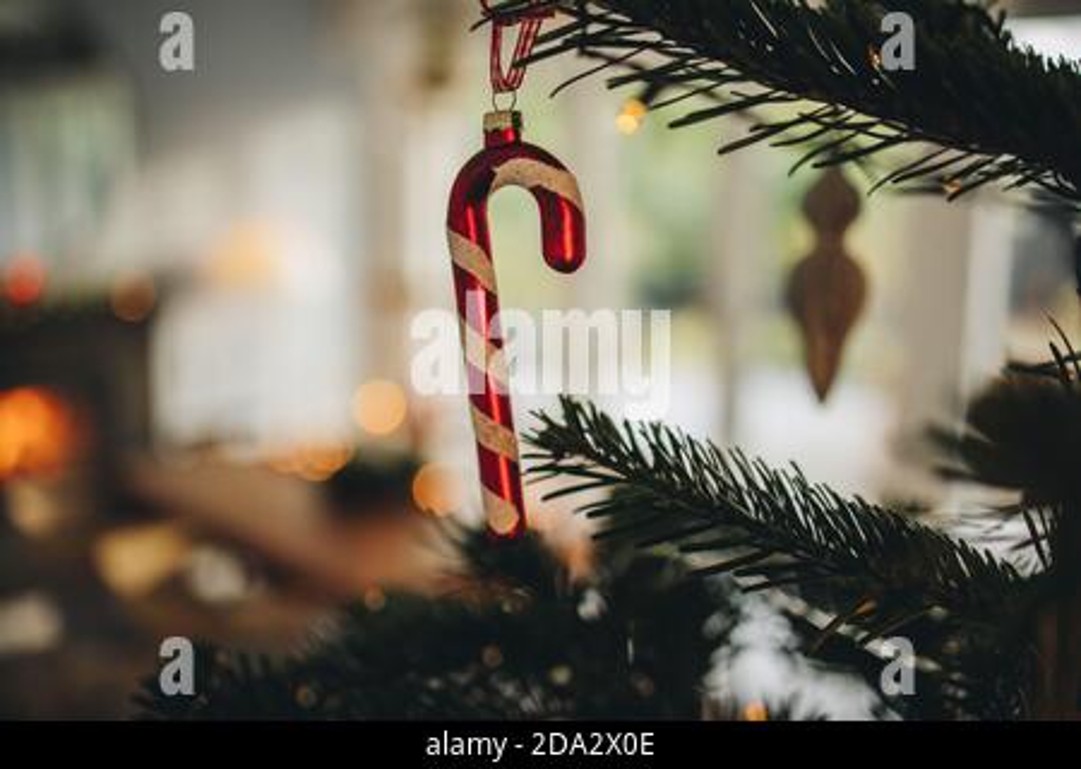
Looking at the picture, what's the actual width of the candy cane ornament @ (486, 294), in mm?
38mm.
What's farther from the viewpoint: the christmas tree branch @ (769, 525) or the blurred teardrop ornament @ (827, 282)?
The blurred teardrop ornament.
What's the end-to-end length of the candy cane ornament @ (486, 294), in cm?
13.4cm.
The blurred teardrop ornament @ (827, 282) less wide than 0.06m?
Yes.
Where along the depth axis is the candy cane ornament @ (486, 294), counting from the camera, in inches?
22.0in.
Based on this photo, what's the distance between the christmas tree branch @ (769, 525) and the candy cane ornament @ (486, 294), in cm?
11.6cm.
